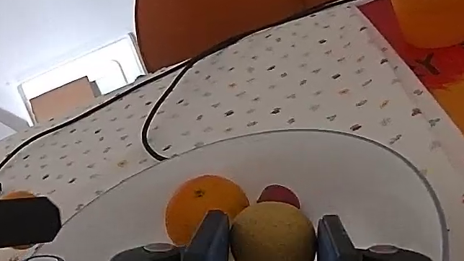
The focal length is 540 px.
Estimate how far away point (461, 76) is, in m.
0.337
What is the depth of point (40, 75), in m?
1.686
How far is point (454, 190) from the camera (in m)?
0.230
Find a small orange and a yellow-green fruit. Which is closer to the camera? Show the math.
Small orange: pixel (207, 194), depth ≈ 24.0 cm
Yellow-green fruit: pixel (274, 243), depth ≈ 11.9 cm
Depths: 11.9 < 24.0
Answer: yellow-green fruit
